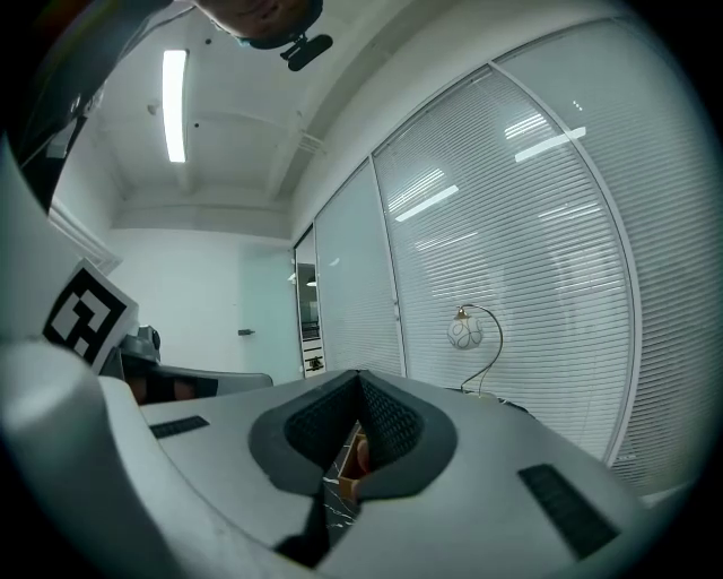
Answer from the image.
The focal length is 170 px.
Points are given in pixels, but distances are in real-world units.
How far are the point at (259, 253) and the point at (268, 352) from each other? Reply in plain English.
=> From the point at (259, 253) to the point at (268, 352) it is 1.58 metres.
Range to the point at (381, 173)? Reply in plain English.
=> The point at (381, 173) has a depth from the camera of 1.16 metres.
Estimate depth: the point at (268, 352). Reply in plain English.
=> In this image, the depth of the point at (268, 352) is roughly 2.34 metres.
